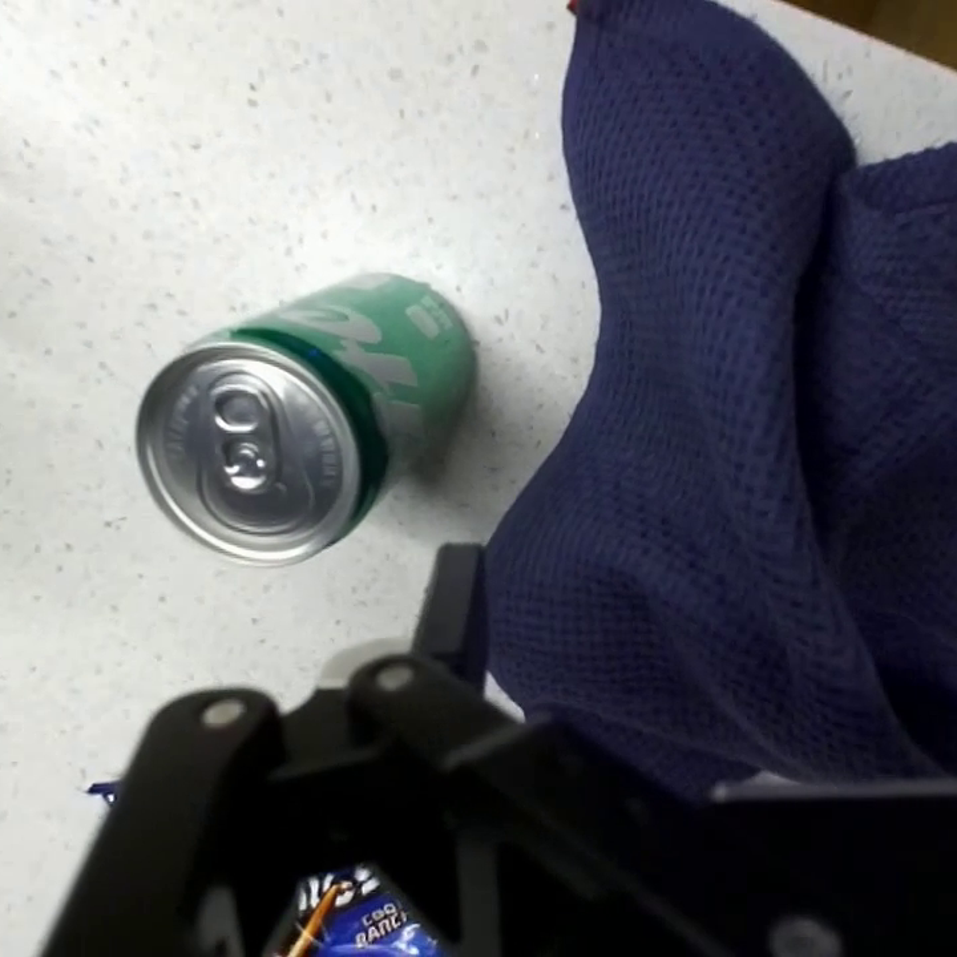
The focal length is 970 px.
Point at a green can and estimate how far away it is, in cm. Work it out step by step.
Location: (305, 403)
Edge pixels: (261, 317), (362, 519)
Apparent size = sqrt((362 - 261)**2 + (519 - 317)**2) = 226 px
Real size ~ 5.2 cm
Distance from the camera = focal length * real size / apparent size = 970 * 5.2 / 226 = 22.3 cm
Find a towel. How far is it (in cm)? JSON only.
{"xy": [735, 546], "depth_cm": 26.4}
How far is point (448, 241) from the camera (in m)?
0.30
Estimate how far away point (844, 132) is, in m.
0.28
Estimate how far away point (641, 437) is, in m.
0.29
